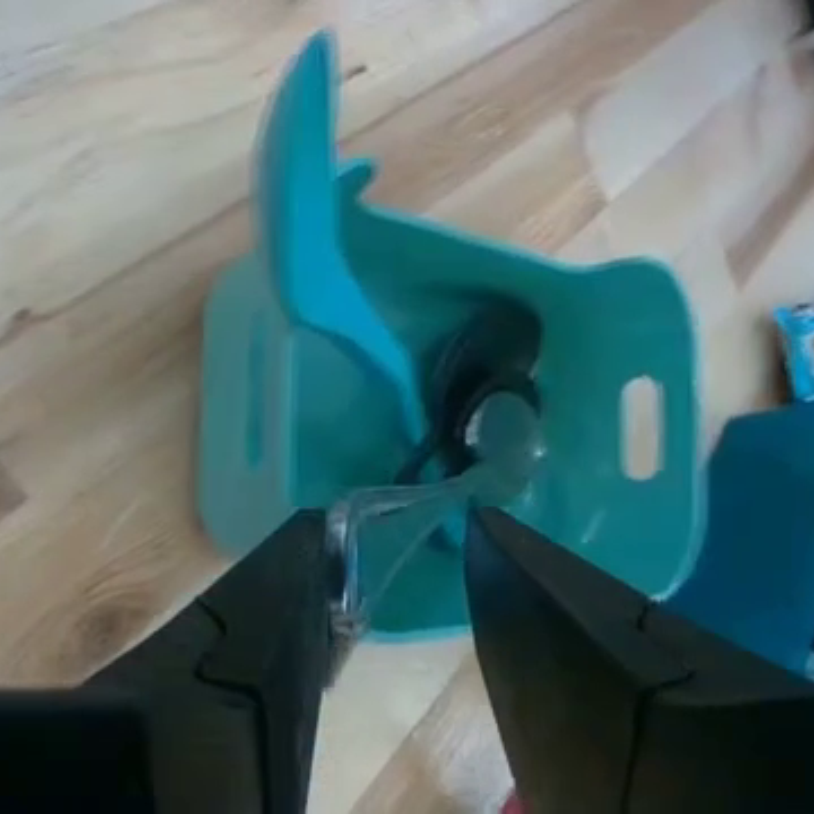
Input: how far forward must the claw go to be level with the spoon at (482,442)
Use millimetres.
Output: approx. 114 millimetres
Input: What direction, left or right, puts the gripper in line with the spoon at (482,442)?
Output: right
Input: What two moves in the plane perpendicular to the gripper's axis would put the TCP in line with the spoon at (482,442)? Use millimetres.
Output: right: 34 millimetres and down: 30 millimetres
